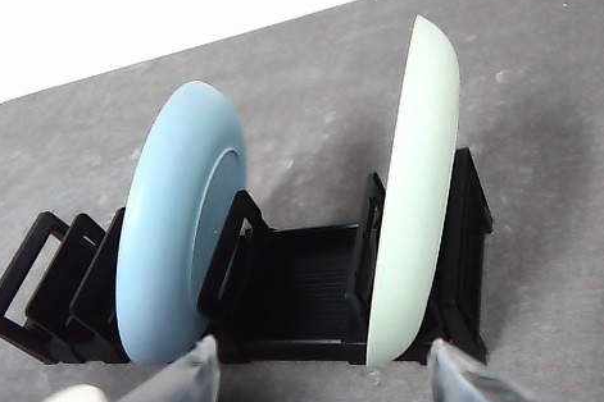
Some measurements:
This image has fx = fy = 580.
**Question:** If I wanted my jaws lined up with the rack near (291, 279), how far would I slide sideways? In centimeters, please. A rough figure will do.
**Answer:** Looks like 3 cm to the left.

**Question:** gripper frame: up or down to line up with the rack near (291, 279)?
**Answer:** Move down.

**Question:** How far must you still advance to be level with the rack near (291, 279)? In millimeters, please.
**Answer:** The rack near (291, 279) is 317 mm ahead.

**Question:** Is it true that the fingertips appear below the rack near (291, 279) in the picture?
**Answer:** Yes.

